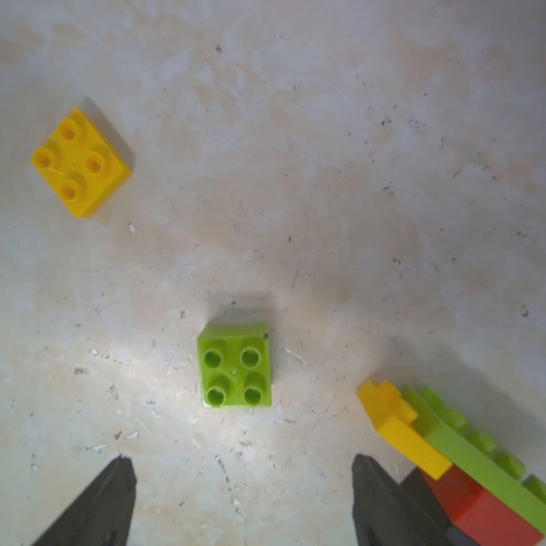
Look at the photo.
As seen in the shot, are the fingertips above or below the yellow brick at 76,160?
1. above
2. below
2. below
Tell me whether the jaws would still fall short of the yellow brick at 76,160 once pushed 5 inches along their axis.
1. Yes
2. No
2. No
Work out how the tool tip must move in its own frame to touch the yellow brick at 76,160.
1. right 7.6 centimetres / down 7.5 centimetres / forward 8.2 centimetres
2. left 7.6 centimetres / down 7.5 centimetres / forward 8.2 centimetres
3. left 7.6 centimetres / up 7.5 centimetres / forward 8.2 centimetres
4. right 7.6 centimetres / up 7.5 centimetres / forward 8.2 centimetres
3. left 7.6 centimetres / up 7.5 centimetres / forward 8.2 centimetres
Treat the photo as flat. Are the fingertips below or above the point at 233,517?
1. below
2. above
2. above
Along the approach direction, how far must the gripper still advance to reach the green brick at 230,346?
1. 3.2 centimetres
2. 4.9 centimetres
2. 4.9 centimetres
